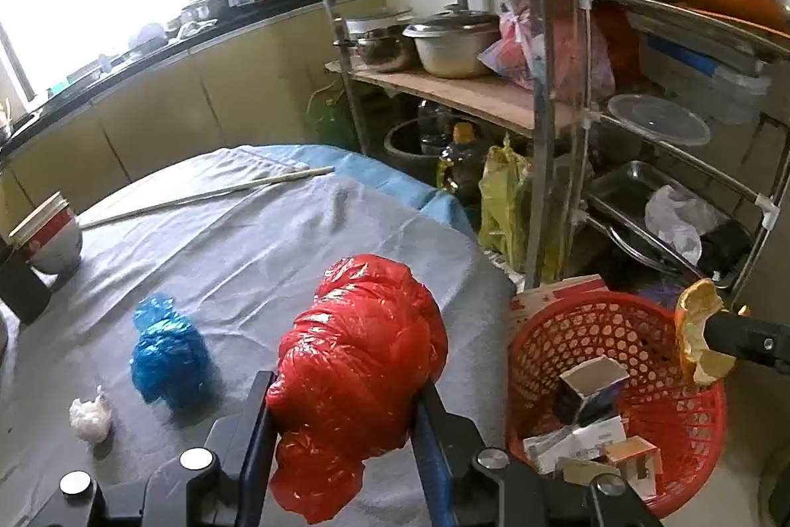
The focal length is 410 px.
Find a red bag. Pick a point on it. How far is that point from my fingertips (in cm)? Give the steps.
Where the fingertips would meet: at (338, 385), depth ≈ 13.1 cm
Red bag: at (367, 345), depth ≈ 10.3 cm
Ahead = object depth - fingertip depth = 10.3 - 13.1 = -2.8 cm
Right of the fingertips ≈ 0.7 cm
Down from the fingertips ≈ -1.8 cm
Distance = √(ahead² + right² + down²) = √((-2.8)² + 0.7² + (-1.8)²) = 3.4 cm
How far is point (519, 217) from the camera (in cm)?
75.3
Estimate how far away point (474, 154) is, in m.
0.840
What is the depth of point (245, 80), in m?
1.450
